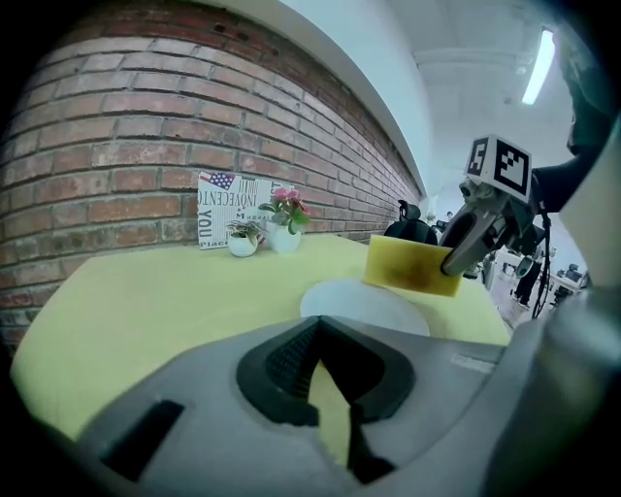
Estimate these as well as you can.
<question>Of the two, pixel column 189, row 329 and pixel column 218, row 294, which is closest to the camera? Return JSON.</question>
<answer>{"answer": "pixel column 189, row 329"}</answer>
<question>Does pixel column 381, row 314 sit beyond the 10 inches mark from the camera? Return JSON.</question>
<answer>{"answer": false}</answer>
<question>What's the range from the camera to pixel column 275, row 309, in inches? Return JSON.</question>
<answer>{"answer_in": 6.4}</answer>
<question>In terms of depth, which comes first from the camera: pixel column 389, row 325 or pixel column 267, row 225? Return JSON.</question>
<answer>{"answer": "pixel column 389, row 325"}</answer>
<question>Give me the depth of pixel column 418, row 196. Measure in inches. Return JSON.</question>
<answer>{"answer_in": 84.9}</answer>
